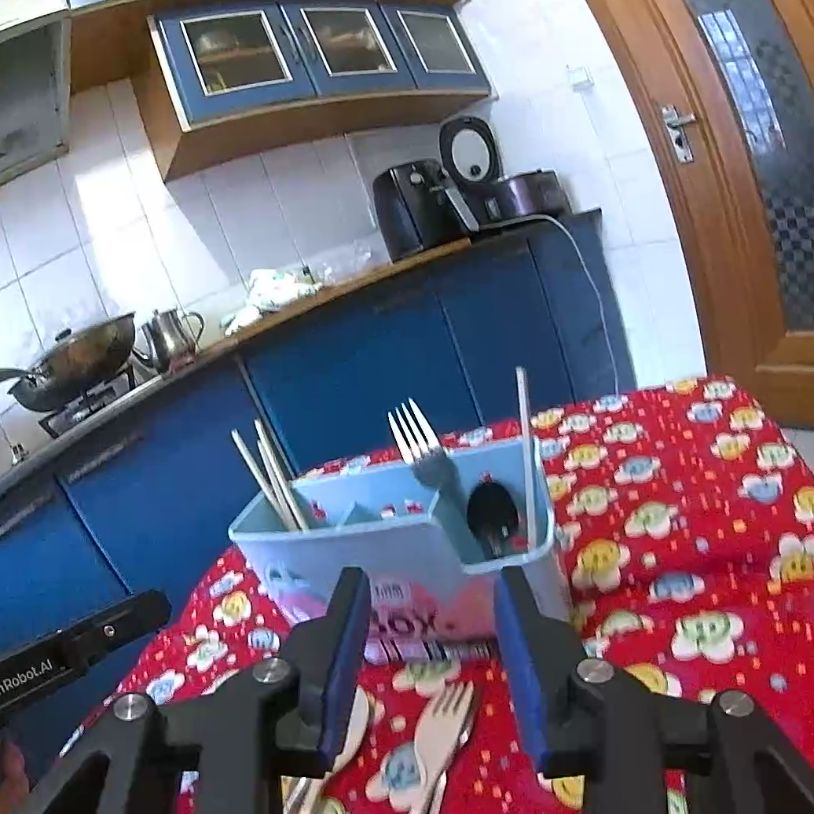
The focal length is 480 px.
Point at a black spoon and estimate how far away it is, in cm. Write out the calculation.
Position in the image: (490, 507)
Opposite edges: (473, 489), (510, 537)
Apparent span = √((510 - 473)² + (537 - 489)²) = 61 px
True span ≈ 3.4 cm
Depth = focal length · true span / apparent span = 480 · 3.4 / 61 = 26.8 cm
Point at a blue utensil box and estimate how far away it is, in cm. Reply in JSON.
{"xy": [386, 524], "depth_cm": 23.4}
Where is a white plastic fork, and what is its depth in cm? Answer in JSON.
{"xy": [442, 723], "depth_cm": 21.5}
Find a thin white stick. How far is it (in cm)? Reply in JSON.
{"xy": [529, 474], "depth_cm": 26.0}
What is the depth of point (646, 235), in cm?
129.8
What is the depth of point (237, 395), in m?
0.78
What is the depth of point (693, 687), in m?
0.19
